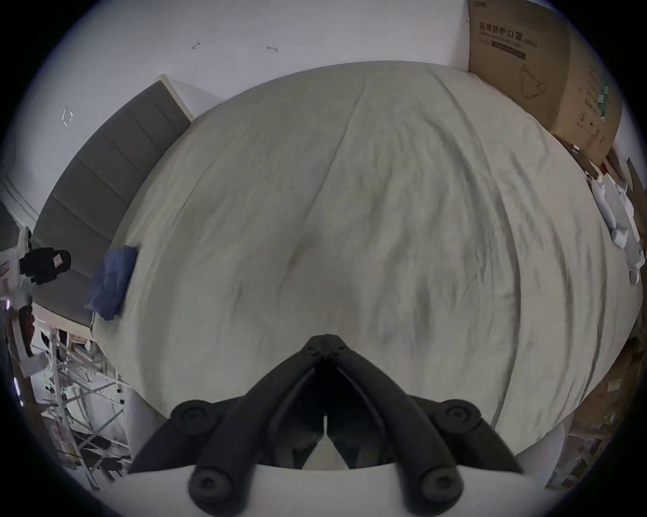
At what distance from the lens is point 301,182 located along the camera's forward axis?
0.740 feet

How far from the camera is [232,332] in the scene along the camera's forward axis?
17.1 centimetres

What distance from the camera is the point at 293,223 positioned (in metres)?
0.202

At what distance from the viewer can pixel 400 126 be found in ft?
0.781

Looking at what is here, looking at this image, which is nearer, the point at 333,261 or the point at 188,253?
the point at 333,261

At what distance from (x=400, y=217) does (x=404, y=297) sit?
0.078 metres

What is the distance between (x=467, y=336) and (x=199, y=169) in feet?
1.667

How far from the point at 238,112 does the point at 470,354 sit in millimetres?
761

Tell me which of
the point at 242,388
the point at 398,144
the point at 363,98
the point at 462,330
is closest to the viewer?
the point at 462,330

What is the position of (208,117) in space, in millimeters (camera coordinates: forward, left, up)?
(594, 511, 630)

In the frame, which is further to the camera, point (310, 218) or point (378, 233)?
point (310, 218)

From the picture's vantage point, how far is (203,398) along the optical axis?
14.6 cm

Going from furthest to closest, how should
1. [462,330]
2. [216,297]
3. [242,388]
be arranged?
[216,297], [242,388], [462,330]

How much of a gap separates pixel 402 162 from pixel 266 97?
21.88 inches

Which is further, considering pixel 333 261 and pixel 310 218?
pixel 310 218

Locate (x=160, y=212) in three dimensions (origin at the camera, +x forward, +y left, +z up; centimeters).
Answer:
(31.2, 35.7, 10.2)

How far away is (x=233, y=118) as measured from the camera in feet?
1.435

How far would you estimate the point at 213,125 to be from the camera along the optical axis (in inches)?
18.73

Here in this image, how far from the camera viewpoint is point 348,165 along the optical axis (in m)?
0.220

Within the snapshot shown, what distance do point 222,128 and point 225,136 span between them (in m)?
0.094

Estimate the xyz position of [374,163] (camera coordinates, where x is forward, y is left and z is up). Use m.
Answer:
(0.213, -0.064, 0.118)

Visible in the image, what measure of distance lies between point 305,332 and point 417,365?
0.096 metres

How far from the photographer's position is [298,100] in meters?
0.370
